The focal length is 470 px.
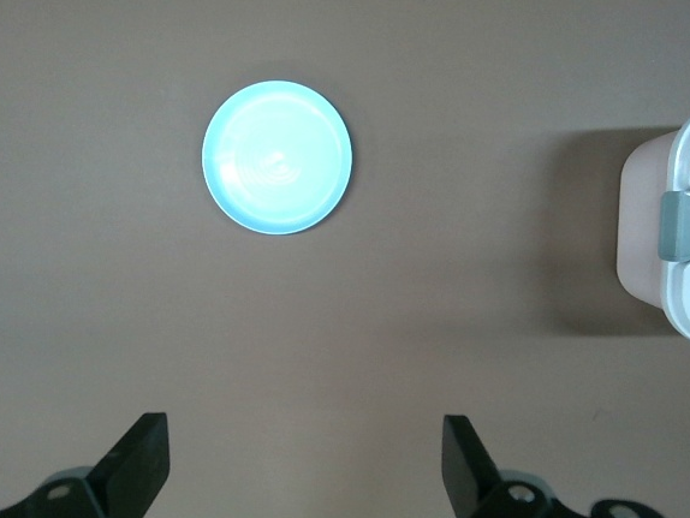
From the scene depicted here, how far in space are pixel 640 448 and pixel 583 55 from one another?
1.657ft

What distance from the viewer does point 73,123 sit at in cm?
58.9

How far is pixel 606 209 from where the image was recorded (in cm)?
58.0

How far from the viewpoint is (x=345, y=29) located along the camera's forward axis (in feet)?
1.862

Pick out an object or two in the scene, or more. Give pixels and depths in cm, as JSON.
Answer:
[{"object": "blue plate", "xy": [277, 158], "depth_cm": 58.1}]

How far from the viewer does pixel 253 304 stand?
607 millimetres

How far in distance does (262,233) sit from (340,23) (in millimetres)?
275

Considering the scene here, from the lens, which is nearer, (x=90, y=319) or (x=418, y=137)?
(x=418, y=137)

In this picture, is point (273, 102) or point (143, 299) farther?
point (143, 299)

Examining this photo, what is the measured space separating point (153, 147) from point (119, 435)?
39.7cm

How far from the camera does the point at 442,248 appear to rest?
0.592 m

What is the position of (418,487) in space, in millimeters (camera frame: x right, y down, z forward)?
(100, 310, 627)

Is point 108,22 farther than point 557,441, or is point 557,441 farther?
point 557,441

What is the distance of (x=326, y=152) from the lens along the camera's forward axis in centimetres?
57.6

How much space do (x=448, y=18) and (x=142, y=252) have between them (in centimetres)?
48.3

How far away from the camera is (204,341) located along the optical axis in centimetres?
61.5

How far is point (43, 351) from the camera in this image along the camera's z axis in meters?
0.623

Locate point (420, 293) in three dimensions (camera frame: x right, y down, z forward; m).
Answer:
(0.096, 0.045, 0.599)
